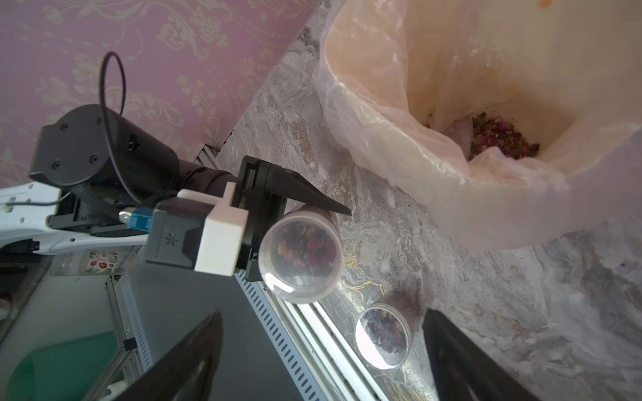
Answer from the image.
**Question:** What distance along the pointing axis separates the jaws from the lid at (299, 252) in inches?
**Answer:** 2.6

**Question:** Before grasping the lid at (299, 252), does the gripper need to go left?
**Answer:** Yes.

